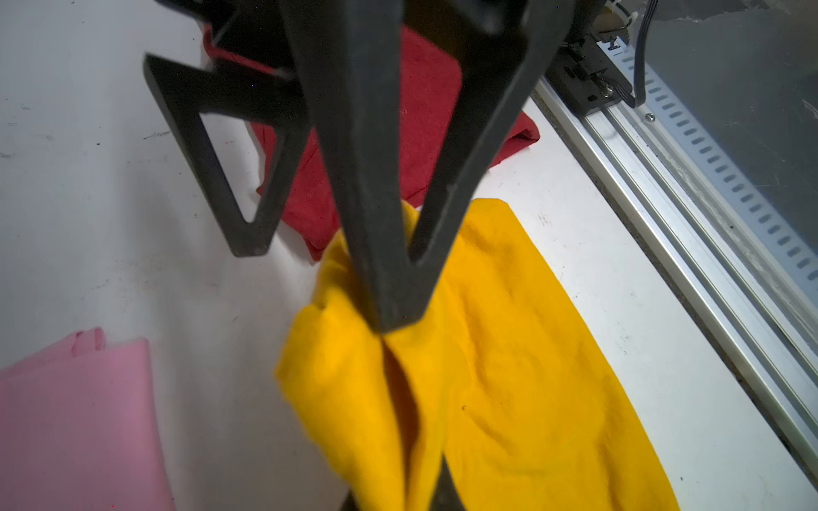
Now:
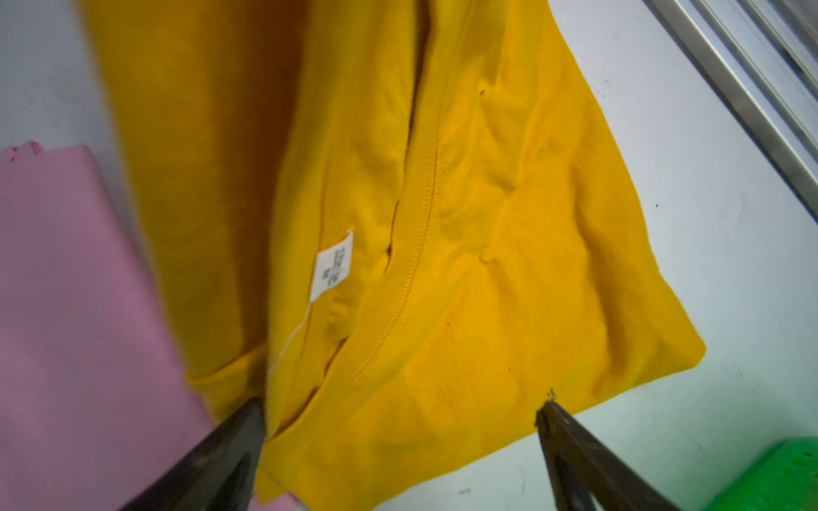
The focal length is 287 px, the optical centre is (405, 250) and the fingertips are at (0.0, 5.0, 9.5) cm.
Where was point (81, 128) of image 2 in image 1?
[147, 317]
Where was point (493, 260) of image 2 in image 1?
out of view
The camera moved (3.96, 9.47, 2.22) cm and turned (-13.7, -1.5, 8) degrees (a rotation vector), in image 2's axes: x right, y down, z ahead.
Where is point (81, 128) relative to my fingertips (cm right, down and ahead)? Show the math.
In image 1: (147, 317)
Lens distortion: small
Without the rotation = (147, 317) rotated by (13.7, 1.5, -8) degrees = (176, 279)
Disparity in y = 279 − 128 = 151 px
Pixels from centre = 279 − 250 = 29 px
Depth = (focal length × move down − pixels from centre × move ahead) ÷ disparity = (287 × 9.47 − 29 × 2.22) ÷ 151 = (2717.89 − 64.38) ÷ 151 = 2653.51 ÷ 151 = 17.6 cm
Right of the camera ≈ -20.0 cm
Down from the camera ≈ -7.0 cm
Offset = (right, down, depth) − fingertips = (-20.0, -7.0, 17.6) − (0.0, 5.0, 9.5) = (-20.0, -12.0, 8.1) cm
Between the fingers? no
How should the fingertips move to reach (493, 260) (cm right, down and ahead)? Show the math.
In image 1: out of view, so can't triangulate
Estimated depth ≈ 16.6 cm
Right of the camera = (x − centre x) × depth ÷ focal length = (493 − 405) × 16.6 ÷ 287 = 5.1 cm
Down from the camera = (y − centre y) × depth ÷ focal length = (260 − 250) × 16.6 ÷ 287 = 0.6 cm
Offset = (right, down, depth) − fingertips = (5.1, 0.6, 16.6) − (0.0, 5.0, 9.5) = (5.1, -4.4, 7.1) cm
Between the fingers? no
